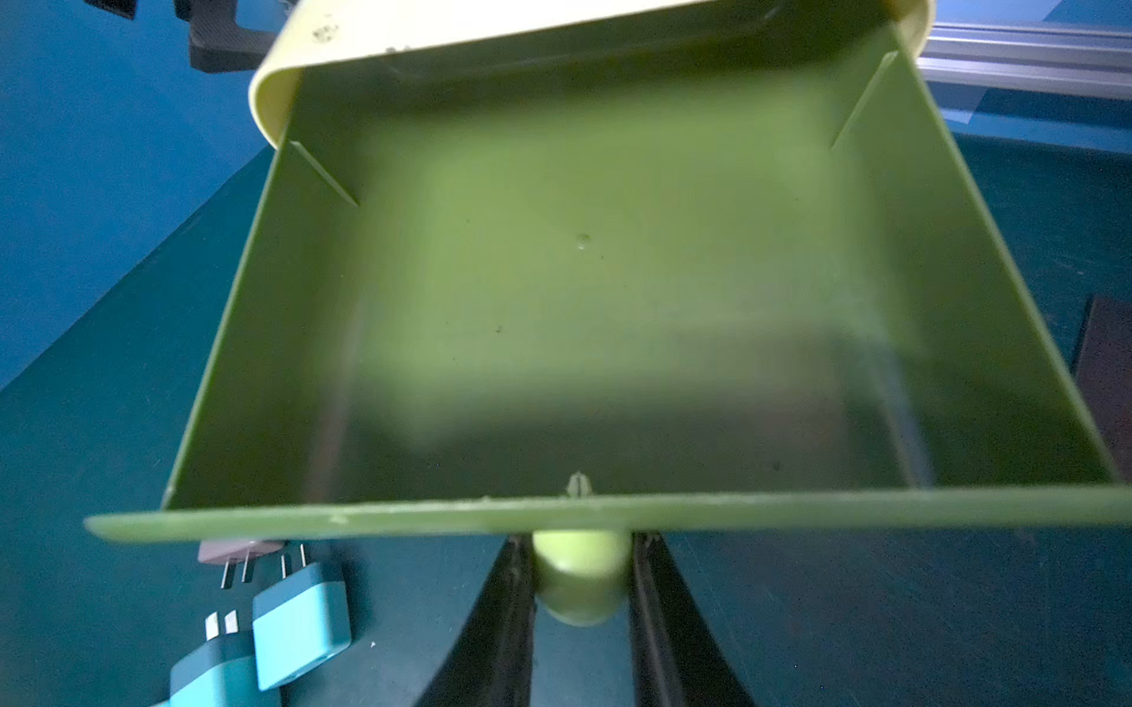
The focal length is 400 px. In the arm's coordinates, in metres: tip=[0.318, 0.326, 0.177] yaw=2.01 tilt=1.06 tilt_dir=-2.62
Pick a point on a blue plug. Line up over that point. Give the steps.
Blue plug: at (300, 617)
Where the gripper would land: (583, 574)
Offset right in the image ≈ -0.172 m
Offset up in the image ≈ -0.007 m
Image right, in the arm's axes = (cos(yaw), sin(yaw)) = (cos(2.01), sin(2.01)) = (-0.425, 0.905)
Image up, in the arm's axes = (-sin(yaw), cos(yaw)) = (-0.905, -0.425)
Move = offset right · image right + offset up · image up = -0.172 · (-0.425, 0.905) + (-0.007) · (-0.905, -0.425) = (0.079, -0.153) m
Goal = tip + move = (0.318, 0.326) + (0.079, -0.153) = (0.397, 0.173) m
Distance to move = √(0.079² + (-0.153)²) = 0.172 m
Already lined up (within 0.02 m)? 0.172 ≥ 0.02, so no
